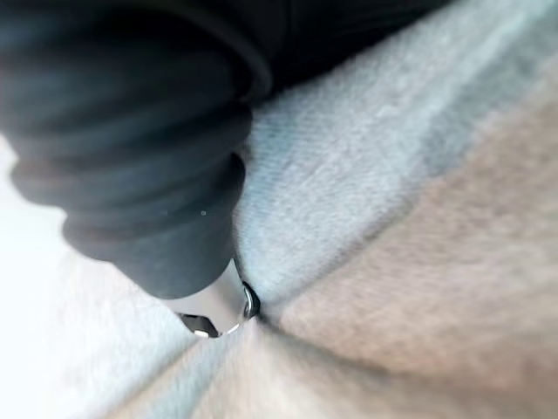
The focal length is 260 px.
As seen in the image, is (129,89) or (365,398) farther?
(129,89)

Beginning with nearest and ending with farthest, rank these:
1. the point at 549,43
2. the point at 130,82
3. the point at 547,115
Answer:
the point at 547,115
the point at 549,43
the point at 130,82

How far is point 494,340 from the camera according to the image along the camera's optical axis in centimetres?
7.1

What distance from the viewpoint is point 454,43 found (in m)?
0.079

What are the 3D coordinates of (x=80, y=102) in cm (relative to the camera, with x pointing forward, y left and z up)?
(8.7, 6.4, 3.9)

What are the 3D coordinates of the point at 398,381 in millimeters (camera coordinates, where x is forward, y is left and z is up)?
(63, -30, -38)

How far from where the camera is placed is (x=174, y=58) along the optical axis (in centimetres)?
9.1

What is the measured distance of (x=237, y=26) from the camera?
3.37 inches

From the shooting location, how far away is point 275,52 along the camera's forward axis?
0.081 meters

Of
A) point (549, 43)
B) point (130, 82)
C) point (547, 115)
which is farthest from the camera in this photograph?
point (130, 82)

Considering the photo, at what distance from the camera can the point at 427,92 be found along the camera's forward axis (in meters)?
0.085

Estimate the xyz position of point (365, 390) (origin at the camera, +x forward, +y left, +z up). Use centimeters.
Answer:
(6.9, -2.4, -4.4)

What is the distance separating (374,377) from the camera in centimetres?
6.8

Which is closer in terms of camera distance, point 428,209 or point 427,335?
point 427,335

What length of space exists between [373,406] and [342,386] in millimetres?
10

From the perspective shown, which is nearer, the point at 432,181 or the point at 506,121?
the point at 506,121

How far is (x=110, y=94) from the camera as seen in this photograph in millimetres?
88

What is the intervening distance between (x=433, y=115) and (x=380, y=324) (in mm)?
67

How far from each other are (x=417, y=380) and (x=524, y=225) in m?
0.052

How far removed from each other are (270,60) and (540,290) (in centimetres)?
10.0

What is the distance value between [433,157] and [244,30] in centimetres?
7.2

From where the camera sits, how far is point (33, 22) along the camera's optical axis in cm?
10.0

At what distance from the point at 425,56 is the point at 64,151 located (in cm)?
13.0
